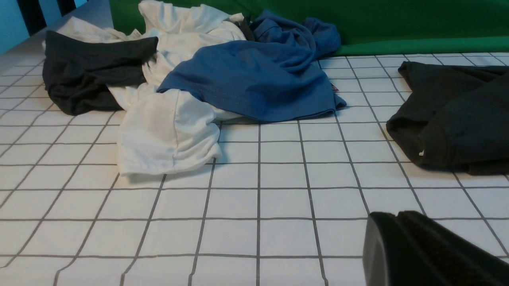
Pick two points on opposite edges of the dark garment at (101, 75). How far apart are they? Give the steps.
Actual size ≈ 15.1 cm
Endpoints: (42, 72), (144, 78)
Size in pixels = √((144 − 42)² + (78 − 72)²) = 102 px
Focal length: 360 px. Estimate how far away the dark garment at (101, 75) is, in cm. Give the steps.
Distance from the camera = focal length × actual size / size in pixels = 360 × 15.1 / 102 = 53.3 cm
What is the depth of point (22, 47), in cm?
73.4
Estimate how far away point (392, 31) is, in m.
0.611
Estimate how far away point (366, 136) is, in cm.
42.3
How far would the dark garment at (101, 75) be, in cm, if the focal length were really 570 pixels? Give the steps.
Distance from the camera = focal length × actual size / size in pixels = 570 × 15.1 / 102 = 84.4 cm
